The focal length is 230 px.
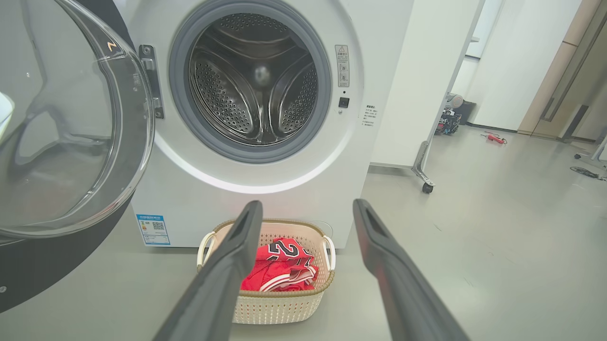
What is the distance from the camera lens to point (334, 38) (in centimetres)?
45.8

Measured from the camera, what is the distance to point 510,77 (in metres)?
2.659

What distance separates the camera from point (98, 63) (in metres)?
0.319

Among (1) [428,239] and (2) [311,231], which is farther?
(1) [428,239]

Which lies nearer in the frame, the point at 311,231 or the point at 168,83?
the point at 168,83

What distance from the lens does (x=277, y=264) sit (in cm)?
55.0

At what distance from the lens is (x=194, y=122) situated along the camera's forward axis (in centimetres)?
50.8

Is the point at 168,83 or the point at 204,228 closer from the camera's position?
the point at 168,83

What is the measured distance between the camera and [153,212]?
0.588 meters

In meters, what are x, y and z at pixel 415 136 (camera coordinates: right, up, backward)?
(0.610, 0.246, -1.262)

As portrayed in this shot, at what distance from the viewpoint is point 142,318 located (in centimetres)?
44.0

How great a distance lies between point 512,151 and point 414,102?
5.872 ft

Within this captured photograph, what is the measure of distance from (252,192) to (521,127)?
3.893 metres

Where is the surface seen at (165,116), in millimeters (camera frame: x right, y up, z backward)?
(-298, 139, -492)

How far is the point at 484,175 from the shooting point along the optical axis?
1.527 meters

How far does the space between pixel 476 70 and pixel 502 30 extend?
1.489ft

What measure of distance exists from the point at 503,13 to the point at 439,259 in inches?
123.14
